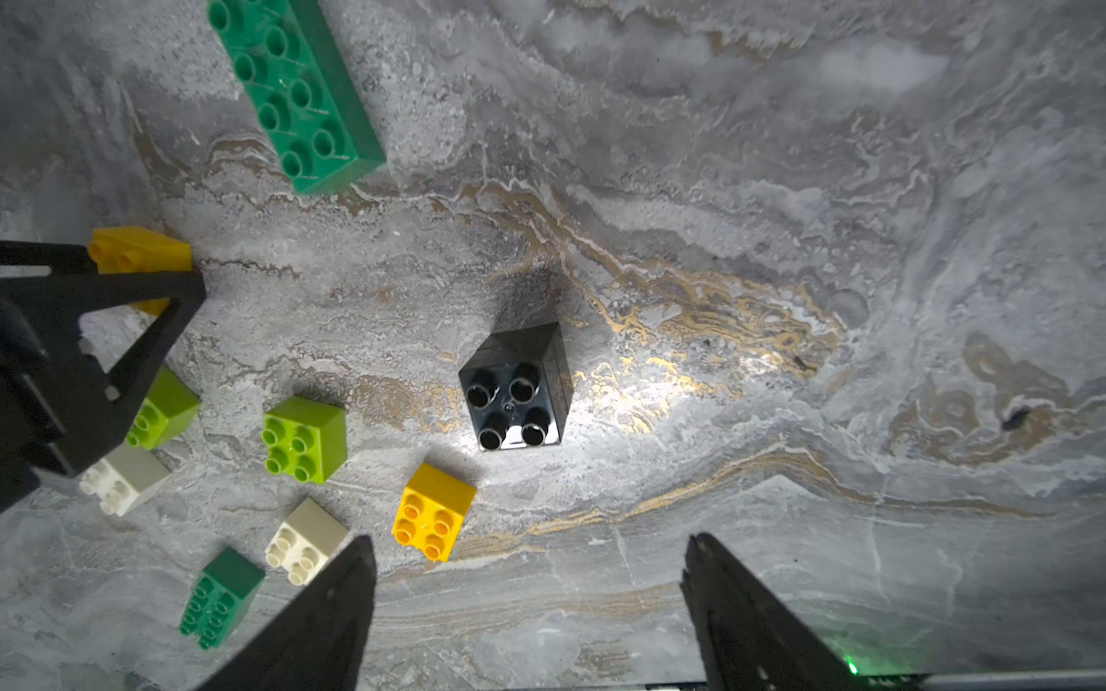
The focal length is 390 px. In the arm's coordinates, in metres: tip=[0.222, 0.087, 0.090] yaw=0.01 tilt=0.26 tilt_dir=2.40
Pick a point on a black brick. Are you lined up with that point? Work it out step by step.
Black brick: at (517, 397)
Spot straight below the gripper: (575, 403)
Gap right in the picture ~ -0.016 m
Gap up in the picture ~ 0.020 m
Picture right, in the arm's axes = (cos(yaw), sin(yaw)) = (cos(0.01), sin(0.01)) = (1.000, 0.010)
Picture up, in the arm's axes = (-sin(yaw), cos(yaw)) = (-0.010, 1.000)
Move = gap right * picture right + gap up * picture up = -0.016 * (1.000, 0.010) + 0.020 * (-0.010, 1.000) = (-0.016, 0.020) m
Target = tip + move = (0.222, 0.087) + (-0.016, 0.020) = (0.206, 0.107) m
Distance to move = sqrt((-0.016)**2 + 0.020**2) = 0.026 m
Lined up (within 0.02 m)? 0.026 >= 0.02, so no
